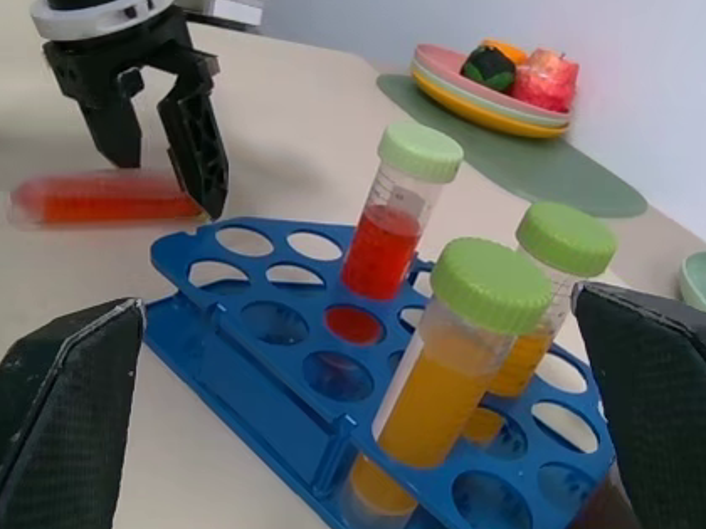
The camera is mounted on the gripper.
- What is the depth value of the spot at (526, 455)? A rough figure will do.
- 0.25 m.
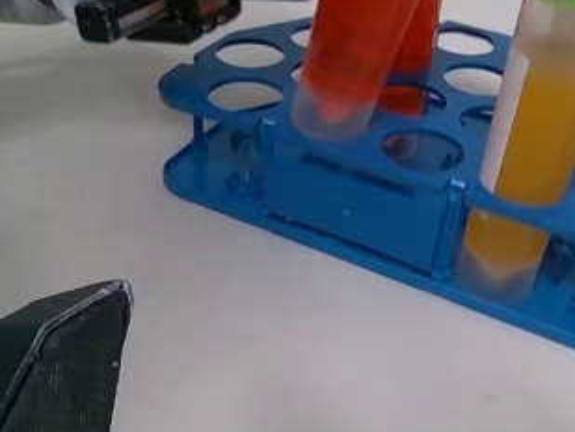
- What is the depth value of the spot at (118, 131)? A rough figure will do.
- 0.33 m.
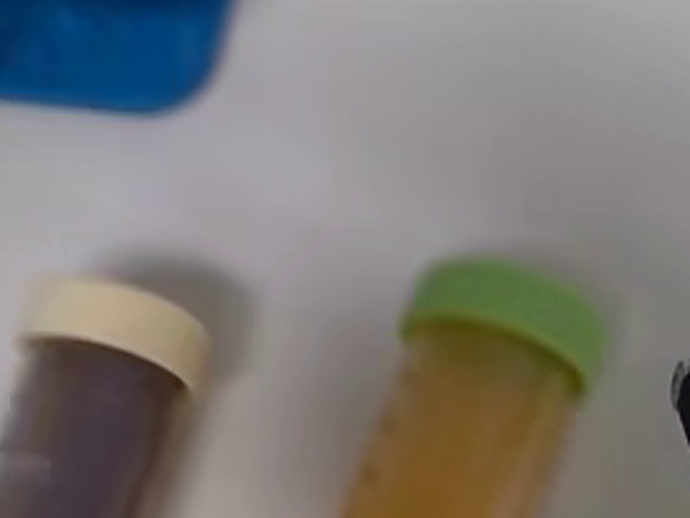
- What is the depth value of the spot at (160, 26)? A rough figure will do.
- 0.22 m.
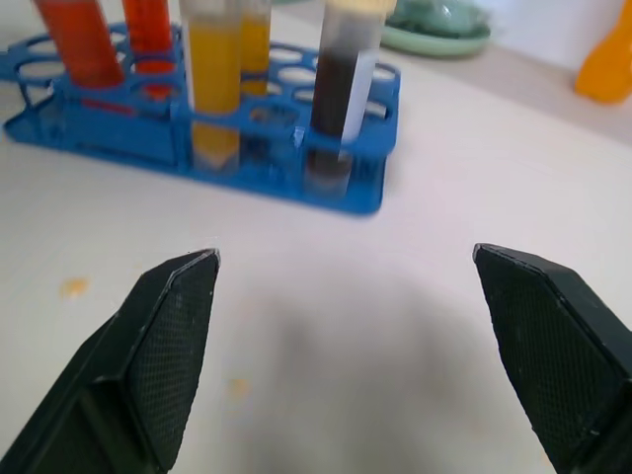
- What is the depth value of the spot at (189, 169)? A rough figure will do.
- 0.24 m.
